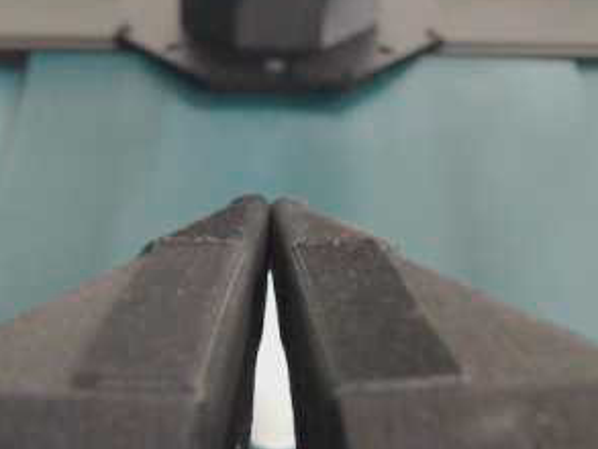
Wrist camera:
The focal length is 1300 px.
Camera distance of the spot at column 54, row 62?
804 mm
Depth reading at the spot at column 403, row 27?
824 mm
The spot at column 313, row 170: more than 1100 mm from the lens or not?
no
Which is the more faraway one, the spot at column 13, row 209 or the spot at column 207, row 41?
the spot at column 207, row 41
Give me the depth of the spot at column 515, row 131.
744 mm
